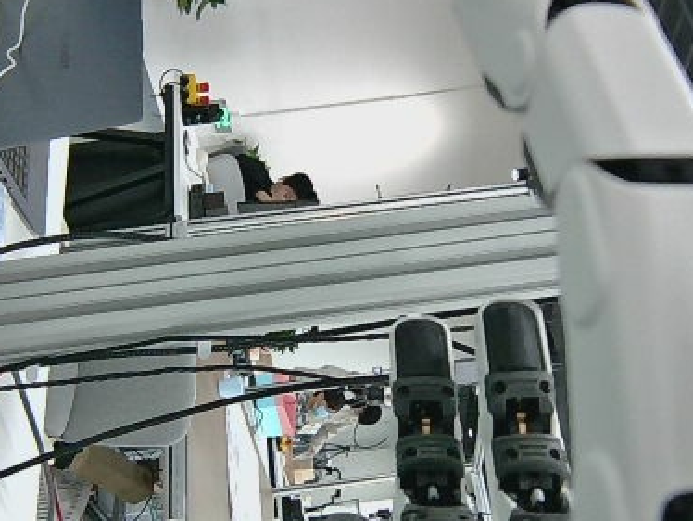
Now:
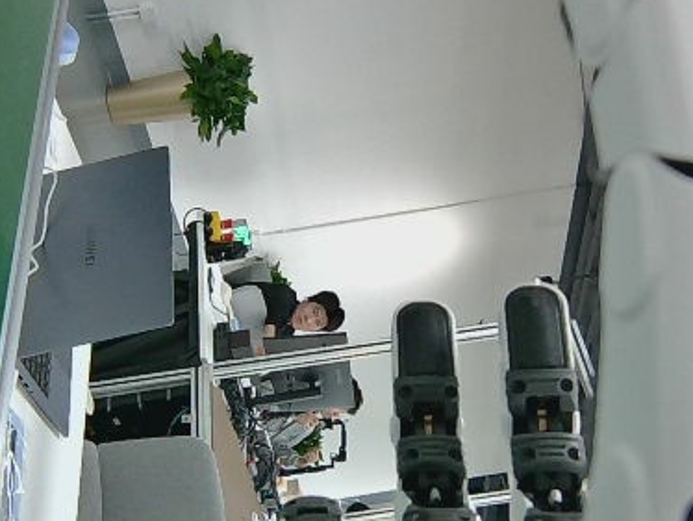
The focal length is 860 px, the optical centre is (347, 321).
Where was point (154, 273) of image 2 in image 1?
[127, 77]
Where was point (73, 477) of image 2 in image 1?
hidden
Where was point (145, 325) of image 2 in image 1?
[116, 121]
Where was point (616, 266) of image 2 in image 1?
moved
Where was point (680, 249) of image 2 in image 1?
moved
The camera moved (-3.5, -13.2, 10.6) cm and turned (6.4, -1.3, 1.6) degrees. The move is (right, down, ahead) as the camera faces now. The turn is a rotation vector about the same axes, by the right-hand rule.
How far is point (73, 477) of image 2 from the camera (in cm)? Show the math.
Same point in image 1: hidden, so can't triangulate
Depth ≈ 126.3 cm
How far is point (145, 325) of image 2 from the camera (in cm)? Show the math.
Same point in image 1: (116, 121)
Lens distortion: small
Without the rotation = (116, 121) rotated by (-6.4, 1.3, -1.6) degrees = (137, 227)
Parallax in y = 227 - 325 = -98 px
Pixels from centre = 227 - 321 = -94 px
Depth = (focal length · move down - pixels from centre · move ahead) / parallax = (860 · (-13.2) - (-94) · 10.6) / (-98) = (-11352 - (-996.4)) / (-98) = -10355.6 / (-98) = 105.7 cm
